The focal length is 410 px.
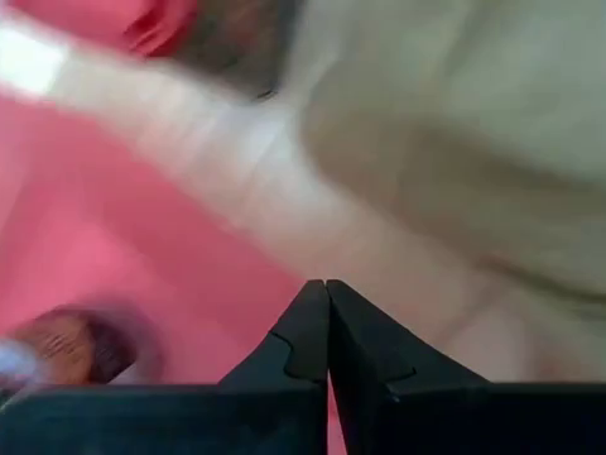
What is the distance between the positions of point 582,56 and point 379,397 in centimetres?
9.6

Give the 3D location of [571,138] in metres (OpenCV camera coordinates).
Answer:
(0.066, -0.022, 0.103)

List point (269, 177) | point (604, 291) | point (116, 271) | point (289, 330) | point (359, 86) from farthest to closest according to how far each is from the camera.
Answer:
point (116, 271), point (269, 177), point (359, 86), point (604, 291), point (289, 330)

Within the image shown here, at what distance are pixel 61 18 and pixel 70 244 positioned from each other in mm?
128

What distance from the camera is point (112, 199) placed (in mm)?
176

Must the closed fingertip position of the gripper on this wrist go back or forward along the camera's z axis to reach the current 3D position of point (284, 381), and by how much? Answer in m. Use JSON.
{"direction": "back", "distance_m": 0.052}

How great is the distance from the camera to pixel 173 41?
81mm

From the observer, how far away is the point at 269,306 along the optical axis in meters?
0.170

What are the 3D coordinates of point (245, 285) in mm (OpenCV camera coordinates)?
(-24, 24, 171)

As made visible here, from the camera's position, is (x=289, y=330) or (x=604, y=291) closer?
(x=289, y=330)

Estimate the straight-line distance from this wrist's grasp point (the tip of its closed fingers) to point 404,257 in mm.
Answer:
57

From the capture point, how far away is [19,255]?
0.629ft

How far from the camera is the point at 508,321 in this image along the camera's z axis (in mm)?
151

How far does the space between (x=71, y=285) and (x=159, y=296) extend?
0.047m

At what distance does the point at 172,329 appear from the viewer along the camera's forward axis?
18.1 centimetres

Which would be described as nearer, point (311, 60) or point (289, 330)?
point (289, 330)

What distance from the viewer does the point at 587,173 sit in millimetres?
103

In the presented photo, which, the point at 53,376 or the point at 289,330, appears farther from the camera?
the point at 53,376

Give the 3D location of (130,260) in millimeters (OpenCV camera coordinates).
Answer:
(-77, 15, 179)

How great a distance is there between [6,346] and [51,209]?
0.065 meters

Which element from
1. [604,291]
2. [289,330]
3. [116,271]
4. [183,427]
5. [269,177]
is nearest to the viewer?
[183,427]

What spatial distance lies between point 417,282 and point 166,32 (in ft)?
0.392

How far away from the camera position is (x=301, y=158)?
0.513ft

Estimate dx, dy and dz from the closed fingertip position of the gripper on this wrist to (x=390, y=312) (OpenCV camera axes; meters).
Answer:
(0.030, 0.013, 0.050)

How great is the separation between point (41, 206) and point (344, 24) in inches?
6.11

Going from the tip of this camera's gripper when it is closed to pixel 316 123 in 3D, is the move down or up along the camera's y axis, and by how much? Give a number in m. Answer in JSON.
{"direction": "up", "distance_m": 0.058}

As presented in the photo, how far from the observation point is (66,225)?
18.3 cm
